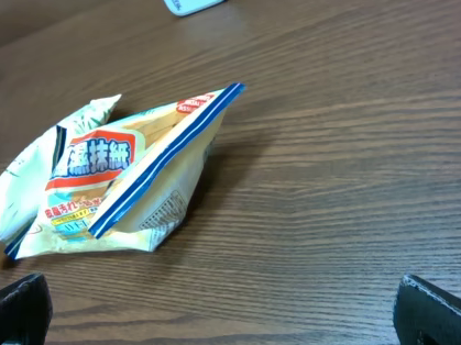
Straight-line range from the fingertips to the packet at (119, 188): 14.1 cm.
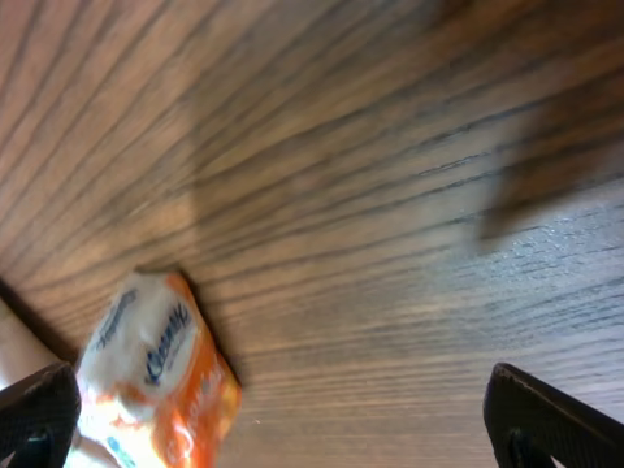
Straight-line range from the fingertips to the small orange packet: 5.6 cm.
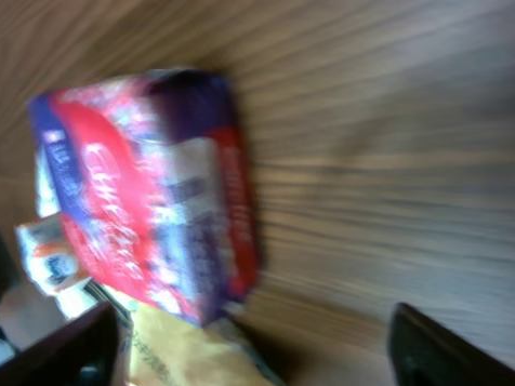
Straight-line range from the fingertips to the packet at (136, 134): 9.3 cm.
